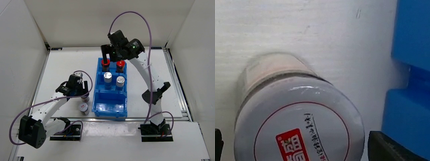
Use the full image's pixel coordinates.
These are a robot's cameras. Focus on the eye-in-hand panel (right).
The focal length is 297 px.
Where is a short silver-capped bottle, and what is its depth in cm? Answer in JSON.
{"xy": [297, 139], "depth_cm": 13.1}
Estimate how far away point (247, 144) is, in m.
0.128
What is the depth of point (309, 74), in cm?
14.5
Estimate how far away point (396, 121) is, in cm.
22.4
